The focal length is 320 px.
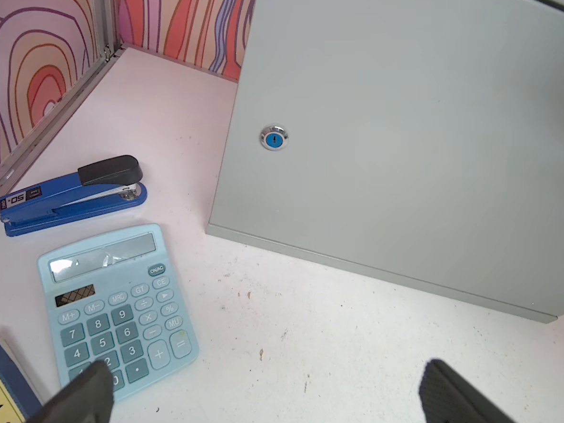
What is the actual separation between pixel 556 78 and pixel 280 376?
34.3 cm

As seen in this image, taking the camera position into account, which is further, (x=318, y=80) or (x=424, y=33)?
(x=318, y=80)

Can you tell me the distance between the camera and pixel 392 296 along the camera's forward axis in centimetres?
45.2

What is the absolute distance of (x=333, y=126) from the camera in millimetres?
279

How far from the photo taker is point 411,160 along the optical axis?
0.988ft

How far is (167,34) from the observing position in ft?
1.988

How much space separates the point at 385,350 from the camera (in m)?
0.403

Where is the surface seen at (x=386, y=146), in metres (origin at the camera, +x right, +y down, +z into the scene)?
(0.094, -0.055, 0.292)

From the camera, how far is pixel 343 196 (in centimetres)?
34.6

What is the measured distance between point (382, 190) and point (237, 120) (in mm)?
163

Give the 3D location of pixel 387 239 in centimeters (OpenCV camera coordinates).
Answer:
(12.7, 3.0, 39.5)

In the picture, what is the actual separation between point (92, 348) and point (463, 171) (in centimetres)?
37.7

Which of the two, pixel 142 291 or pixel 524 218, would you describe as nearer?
pixel 142 291

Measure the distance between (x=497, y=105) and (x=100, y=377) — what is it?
301mm

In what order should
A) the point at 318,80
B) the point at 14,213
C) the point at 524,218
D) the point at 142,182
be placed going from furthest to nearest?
the point at 142,182 > the point at 524,218 > the point at 14,213 > the point at 318,80

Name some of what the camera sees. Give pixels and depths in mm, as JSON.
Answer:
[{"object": "white tabletop", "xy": [300, 411], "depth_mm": 337}, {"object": "stapler", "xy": [74, 194], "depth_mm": 347}]

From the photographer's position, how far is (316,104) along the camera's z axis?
0.264 metres

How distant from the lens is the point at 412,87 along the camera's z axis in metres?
0.248
